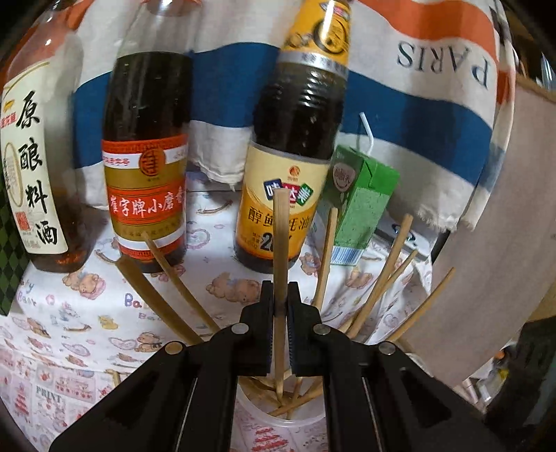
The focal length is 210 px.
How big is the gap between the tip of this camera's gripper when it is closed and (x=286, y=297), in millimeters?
23

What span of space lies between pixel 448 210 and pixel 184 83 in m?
0.238

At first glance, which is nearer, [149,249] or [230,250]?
[149,249]

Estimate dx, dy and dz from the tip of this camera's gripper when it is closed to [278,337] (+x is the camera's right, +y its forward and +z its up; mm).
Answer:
(1, -14, -28)

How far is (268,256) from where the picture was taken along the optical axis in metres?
0.168

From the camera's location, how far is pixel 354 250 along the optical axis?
0.204 m

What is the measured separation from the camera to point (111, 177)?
101mm

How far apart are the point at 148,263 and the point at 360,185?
0.181m

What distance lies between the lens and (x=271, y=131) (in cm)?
12.4

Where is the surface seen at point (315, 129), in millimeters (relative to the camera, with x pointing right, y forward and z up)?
(24, 122, 64)

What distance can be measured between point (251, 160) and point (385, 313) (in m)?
0.376

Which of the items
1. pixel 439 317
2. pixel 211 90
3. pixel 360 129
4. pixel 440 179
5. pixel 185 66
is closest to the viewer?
pixel 185 66

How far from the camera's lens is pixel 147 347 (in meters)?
0.154

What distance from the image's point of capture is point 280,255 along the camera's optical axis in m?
0.096

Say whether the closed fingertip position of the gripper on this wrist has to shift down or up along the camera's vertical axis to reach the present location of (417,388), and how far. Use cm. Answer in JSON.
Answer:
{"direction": "down", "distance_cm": 1.7}

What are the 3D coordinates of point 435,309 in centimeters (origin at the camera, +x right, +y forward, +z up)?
(26.8, 27.0, -13.0)

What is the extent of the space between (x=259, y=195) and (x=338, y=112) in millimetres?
80

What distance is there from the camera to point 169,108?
0.326ft

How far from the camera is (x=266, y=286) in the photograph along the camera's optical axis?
0.114 m

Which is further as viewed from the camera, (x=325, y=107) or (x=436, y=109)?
(x=436, y=109)

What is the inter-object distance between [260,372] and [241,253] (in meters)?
0.121

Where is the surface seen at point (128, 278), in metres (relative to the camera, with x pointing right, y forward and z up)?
(-0.065, 0.075, -0.020)

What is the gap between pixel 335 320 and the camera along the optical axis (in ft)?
0.811

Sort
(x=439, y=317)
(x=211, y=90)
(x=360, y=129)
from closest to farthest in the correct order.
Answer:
(x=211, y=90) < (x=360, y=129) < (x=439, y=317)

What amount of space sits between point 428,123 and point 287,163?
0.531 feet

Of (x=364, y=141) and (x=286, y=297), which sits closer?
(x=286, y=297)

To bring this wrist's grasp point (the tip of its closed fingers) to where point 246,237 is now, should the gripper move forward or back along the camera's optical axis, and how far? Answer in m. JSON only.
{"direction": "forward", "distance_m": 0.037}
